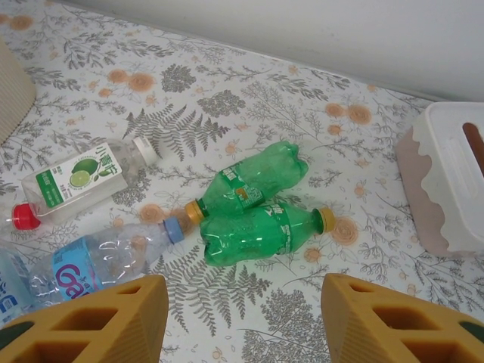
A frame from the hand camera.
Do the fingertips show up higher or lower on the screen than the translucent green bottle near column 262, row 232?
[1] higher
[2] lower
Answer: 2
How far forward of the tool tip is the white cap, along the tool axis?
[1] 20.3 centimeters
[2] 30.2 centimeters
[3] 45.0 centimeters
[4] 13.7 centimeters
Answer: 2
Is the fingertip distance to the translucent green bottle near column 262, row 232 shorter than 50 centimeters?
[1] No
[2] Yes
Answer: 2
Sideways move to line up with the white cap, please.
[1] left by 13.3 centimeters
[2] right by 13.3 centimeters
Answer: 1
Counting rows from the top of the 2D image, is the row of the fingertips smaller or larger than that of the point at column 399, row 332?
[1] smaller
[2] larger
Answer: 1
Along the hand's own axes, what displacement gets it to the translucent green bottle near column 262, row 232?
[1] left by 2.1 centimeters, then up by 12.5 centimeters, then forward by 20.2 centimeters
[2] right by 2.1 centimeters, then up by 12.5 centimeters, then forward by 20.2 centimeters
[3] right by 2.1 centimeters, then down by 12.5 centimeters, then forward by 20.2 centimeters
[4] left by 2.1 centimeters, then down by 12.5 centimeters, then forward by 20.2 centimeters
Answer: 3
